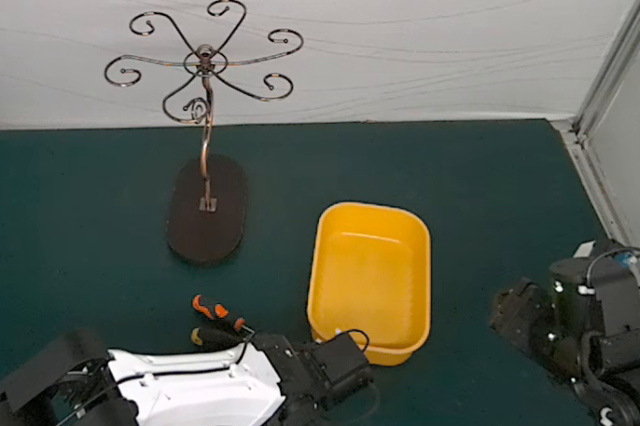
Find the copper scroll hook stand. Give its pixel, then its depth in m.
(190, 101), 0.798 m
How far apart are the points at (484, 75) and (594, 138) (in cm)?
25.4
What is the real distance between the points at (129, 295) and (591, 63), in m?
0.87
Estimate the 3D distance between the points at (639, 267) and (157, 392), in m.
0.92
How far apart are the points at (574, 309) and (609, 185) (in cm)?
73.7
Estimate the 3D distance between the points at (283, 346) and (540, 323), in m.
0.26
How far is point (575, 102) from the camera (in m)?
1.24
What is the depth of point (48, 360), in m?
0.51
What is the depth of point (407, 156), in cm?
120.1
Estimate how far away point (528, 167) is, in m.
1.20
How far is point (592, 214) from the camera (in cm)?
112.3
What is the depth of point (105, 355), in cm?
51.0
